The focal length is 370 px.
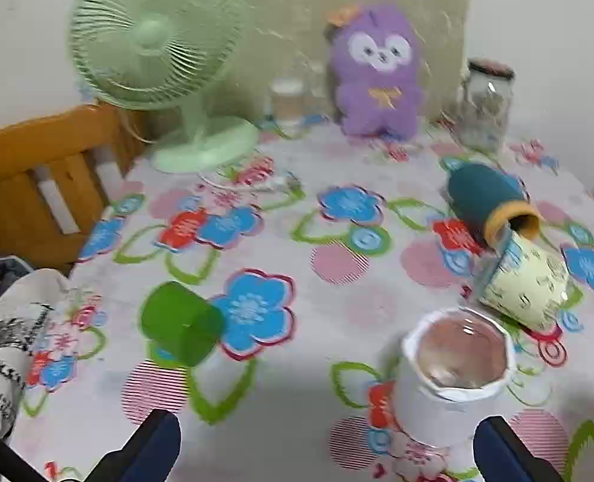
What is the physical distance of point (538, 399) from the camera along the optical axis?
0.704 ft

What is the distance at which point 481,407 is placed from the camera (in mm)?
163

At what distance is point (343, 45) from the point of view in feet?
1.651

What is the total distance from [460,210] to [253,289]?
0.244 meters

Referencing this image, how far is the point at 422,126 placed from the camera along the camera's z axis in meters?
0.591

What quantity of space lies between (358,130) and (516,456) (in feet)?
1.734

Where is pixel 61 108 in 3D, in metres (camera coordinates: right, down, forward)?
(-0.449, -0.277, 0.566)

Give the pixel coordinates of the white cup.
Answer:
[455, 384]

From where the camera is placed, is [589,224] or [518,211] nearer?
[518,211]

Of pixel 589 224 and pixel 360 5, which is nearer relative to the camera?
pixel 589 224

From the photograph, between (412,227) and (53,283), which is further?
(53,283)

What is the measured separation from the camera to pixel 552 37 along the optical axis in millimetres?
495

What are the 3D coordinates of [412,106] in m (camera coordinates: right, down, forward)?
(0.172, -0.215, 0.523)

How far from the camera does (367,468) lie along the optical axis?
19.6cm

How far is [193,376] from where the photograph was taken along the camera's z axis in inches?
10.23

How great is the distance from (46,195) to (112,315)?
569mm

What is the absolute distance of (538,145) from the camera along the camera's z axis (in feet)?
1.824

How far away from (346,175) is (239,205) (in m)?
0.141
